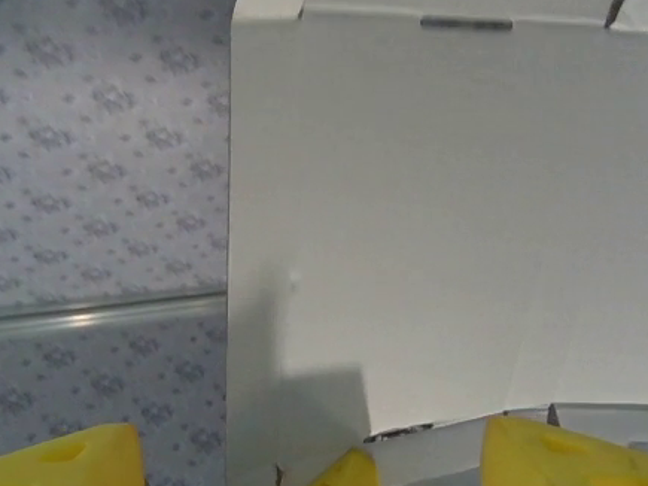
1. How far is pixel (261, 354) to pixel (349, 318)? Give it in centimeters.
4.0 cm or so.
2. depth from camera for pixel (267, 267)
Give it in centimeters.
The depth is 22.5 cm.
3. Quick check: how far is pixel (91, 336) from pixel (550, 482)? Give it in centimeters.
About 96.1 cm.
4. Is pixel (91, 336) more distant from the camera than 200 cm? Return a boolean.
False
5. please estimate depth for pixel (349, 318)
Give it in centimeters.
About 25.2 cm.
6. Please report the distance between the lens and pixel (513, 303). Give it in centimeters.
I'd say 27.8 cm.
